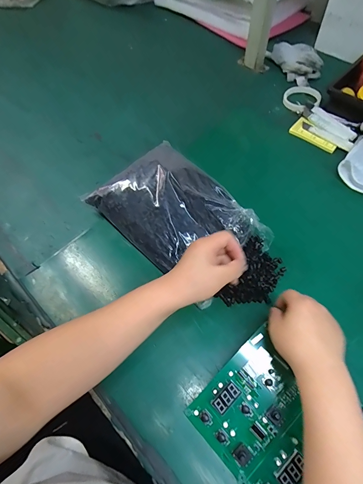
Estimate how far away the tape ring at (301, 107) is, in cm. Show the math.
Opposite edges: (282, 100), (321, 100)
Actual size ≈ 9.5 cm
Size in the image = 321 − 282 = 39 px
Focal length ≈ 290 px
Depth = focal length × actual size ÷ size in the image = 290 × 9.5 ÷ 39 = 70.6 cm
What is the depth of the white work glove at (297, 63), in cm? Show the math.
Opposite edges: (280, 42), (313, 79)
Actual size ≈ 13.2 cm
Size in the image = √((313 − 280)² + (79 − 42)²) = 50 px
Depth = focal length × actual size ÷ size in the image = 290 × 13.2 ÷ 50 = 76.6 cm
